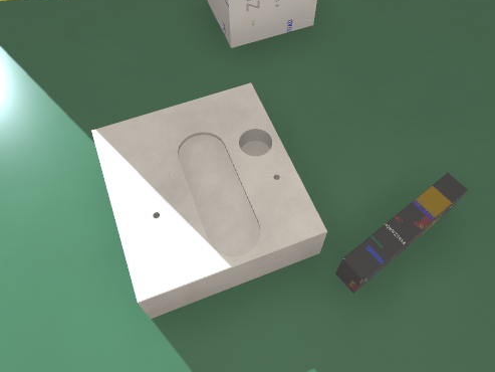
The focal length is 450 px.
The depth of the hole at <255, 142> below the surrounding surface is 1.6 centimetres.
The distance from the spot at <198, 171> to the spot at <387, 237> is 14.4 centimetres.
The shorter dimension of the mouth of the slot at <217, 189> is 3.7 centimetres.
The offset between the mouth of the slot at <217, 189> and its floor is 0.3 centimetres.
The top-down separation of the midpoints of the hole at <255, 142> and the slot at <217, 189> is 4.9 centimetres.
